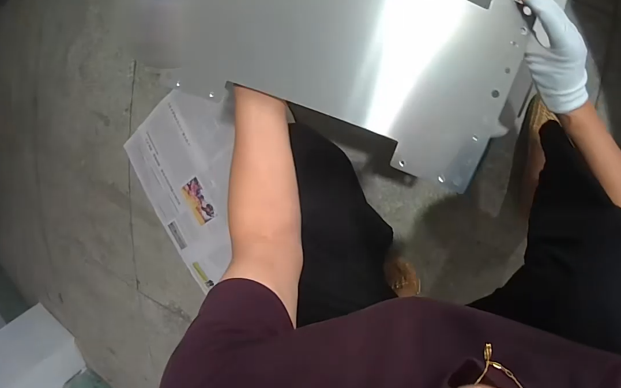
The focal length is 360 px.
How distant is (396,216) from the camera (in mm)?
706

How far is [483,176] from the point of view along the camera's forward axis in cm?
60.4

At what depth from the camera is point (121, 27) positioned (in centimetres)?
91.7

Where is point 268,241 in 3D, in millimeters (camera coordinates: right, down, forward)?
(-46, 51, 378)

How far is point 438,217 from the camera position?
2.191 ft

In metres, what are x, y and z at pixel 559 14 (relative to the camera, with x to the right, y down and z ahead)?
(0.255, -0.194, 0.270)

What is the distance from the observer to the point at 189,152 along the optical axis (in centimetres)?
88.1

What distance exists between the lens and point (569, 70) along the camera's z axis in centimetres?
28.5

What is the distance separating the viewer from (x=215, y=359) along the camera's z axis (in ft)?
0.703

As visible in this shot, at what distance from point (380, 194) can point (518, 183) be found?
27.4 centimetres

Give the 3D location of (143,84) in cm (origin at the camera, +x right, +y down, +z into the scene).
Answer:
(-48.1, -30.4, 89.7)

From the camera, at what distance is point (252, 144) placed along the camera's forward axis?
1.314ft

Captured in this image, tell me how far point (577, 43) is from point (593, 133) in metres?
0.103

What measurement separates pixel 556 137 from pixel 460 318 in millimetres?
275

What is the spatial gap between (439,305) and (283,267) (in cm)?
17.4

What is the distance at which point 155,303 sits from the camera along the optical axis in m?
1.155
